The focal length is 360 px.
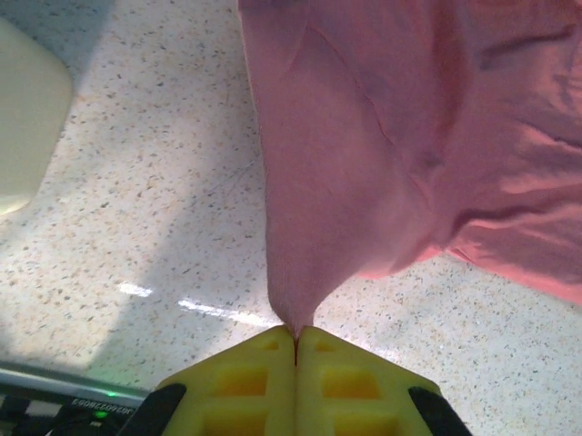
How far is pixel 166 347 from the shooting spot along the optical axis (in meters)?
0.281

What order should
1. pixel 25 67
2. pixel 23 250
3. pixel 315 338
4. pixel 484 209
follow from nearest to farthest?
1. pixel 315 338
2. pixel 25 67
3. pixel 23 250
4. pixel 484 209

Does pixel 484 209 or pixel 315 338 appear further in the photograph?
pixel 484 209

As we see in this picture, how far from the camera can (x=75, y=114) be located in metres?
0.249

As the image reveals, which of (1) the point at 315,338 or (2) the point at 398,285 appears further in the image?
(2) the point at 398,285

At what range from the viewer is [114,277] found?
0.879 feet

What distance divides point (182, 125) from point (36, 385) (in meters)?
0.228

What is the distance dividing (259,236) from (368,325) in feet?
0.407

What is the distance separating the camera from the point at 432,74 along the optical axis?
28.2 cm

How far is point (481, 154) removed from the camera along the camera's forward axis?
29.6 centimetres

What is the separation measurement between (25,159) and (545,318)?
0.445 m

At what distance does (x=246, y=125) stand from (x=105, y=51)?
0.363 ft

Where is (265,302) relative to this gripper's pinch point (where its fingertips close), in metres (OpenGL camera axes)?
(-0.022, -0.036, -0.197)

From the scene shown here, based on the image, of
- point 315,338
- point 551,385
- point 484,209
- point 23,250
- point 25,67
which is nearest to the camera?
point 315,338

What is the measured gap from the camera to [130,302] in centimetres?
27.2

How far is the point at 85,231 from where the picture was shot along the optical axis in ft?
0.854

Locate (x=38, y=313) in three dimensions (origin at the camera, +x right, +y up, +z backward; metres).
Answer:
(-0.189, -0.072, -0.263)

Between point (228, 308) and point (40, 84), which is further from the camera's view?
point (228, 308)

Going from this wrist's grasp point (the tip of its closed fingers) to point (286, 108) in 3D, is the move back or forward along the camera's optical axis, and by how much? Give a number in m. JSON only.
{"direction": "forward", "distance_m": 0.154}

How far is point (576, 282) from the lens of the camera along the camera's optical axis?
31.9 centimetres

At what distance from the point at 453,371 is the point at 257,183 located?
0.822ft

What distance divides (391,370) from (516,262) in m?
0.302

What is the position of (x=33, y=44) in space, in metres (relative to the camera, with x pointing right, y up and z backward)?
(-0.153, 0.103, -0.208)

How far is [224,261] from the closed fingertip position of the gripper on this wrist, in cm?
19.4

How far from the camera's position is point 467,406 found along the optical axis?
33.4 centimetres

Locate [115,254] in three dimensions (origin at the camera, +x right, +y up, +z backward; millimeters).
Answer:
(-133, -28, -266)

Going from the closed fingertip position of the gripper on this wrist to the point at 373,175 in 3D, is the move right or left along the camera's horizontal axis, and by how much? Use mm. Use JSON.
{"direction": "right", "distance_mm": 61}
